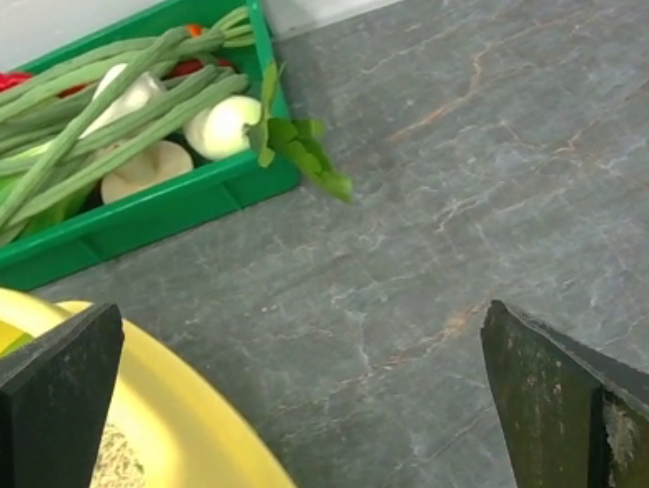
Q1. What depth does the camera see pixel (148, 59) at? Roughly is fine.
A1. The depth is 478 mm.

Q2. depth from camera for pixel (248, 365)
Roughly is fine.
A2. 438 mm from the camera.

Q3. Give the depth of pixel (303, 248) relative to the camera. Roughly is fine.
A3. I'd say 478 mm.

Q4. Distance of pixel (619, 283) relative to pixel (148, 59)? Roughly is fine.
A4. It comes to 357 mm.

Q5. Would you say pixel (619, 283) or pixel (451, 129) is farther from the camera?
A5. Pixel (451, 129), it's more distant.

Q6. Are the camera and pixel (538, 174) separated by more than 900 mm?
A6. no

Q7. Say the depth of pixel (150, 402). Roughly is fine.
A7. Somewhere near 286 mm.

